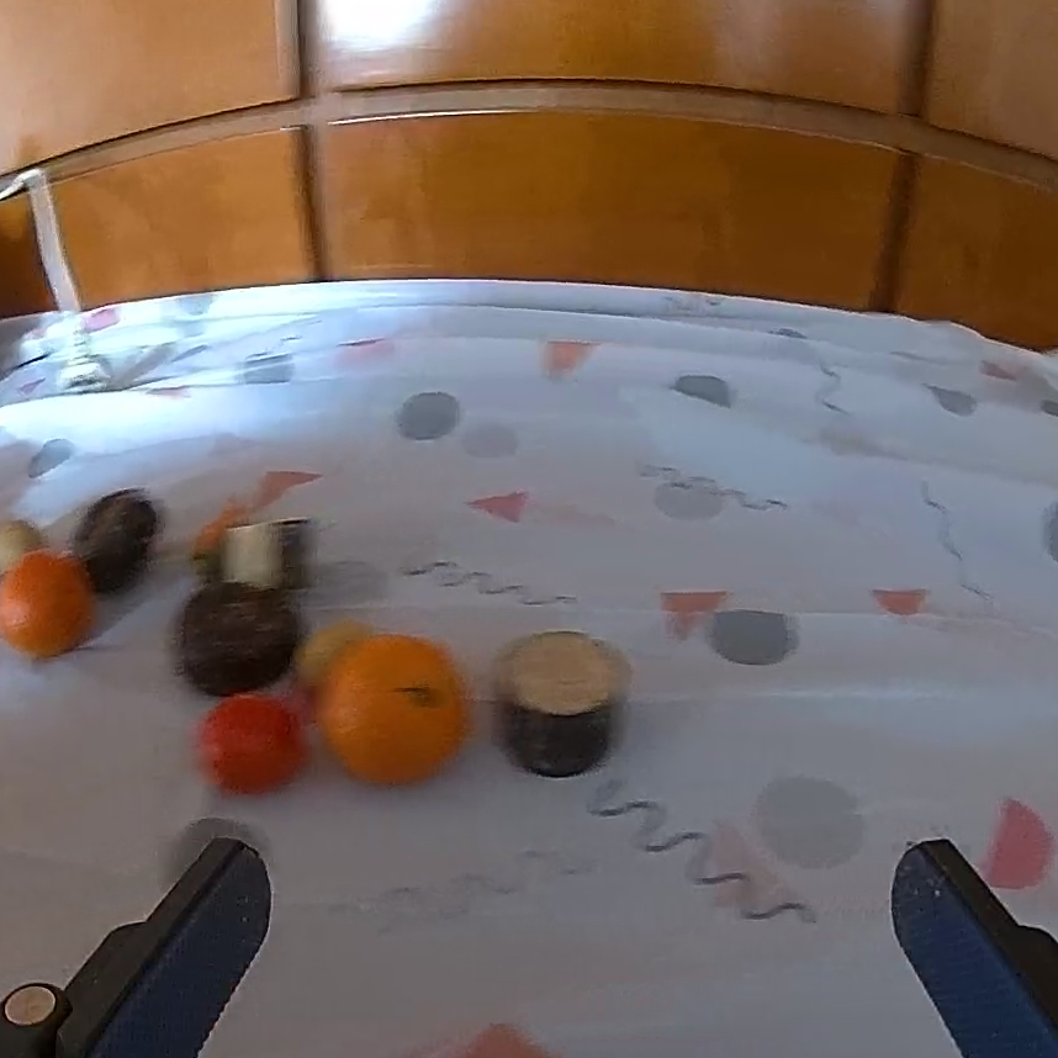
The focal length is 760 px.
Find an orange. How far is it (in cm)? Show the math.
Location: (393, 696)
Endpoints: (318, 709), (467, 709)
Span in pixels = 467 - 318 = 149 px
Real span: about 4.0 cm
Distance = focal length * real span / span in pixels = 760 * 4.0 / 149 = 20.4 cm
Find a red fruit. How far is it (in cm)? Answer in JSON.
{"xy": [249, 740], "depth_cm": 19.1}
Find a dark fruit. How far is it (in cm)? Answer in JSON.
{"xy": [112, 540], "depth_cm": 24.8}
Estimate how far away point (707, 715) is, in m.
0.23
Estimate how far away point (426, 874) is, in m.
0.18
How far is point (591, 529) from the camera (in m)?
0.30
